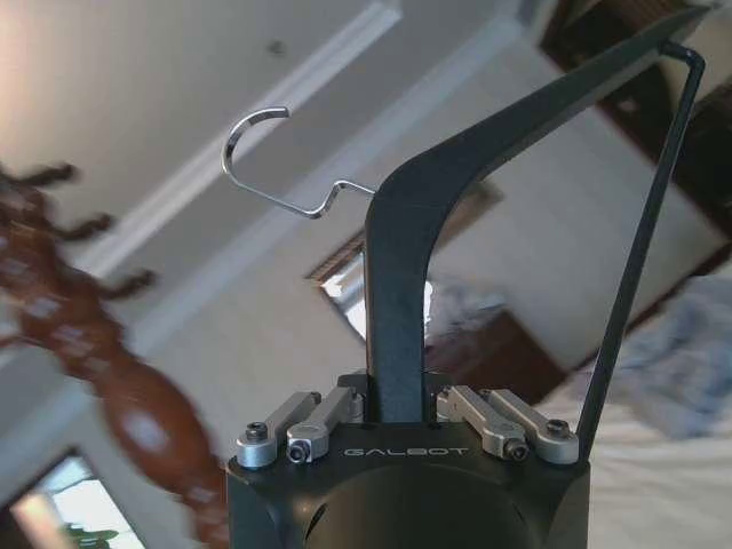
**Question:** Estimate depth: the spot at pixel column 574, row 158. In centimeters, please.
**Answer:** 318.7 centimeters.

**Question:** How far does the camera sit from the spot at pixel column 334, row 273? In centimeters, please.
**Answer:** The depth is 337.1 centimeters.

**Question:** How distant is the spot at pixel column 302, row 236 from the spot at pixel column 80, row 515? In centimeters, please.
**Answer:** I'd say 267.4 centimeters.

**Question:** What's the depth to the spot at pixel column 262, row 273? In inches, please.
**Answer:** 136.2 inches, roughly.

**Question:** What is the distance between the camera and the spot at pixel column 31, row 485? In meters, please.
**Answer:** The camera is 3.441 meters from the spot at pixel column 31, row 485.

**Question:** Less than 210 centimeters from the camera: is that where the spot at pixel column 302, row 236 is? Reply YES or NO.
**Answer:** NO.

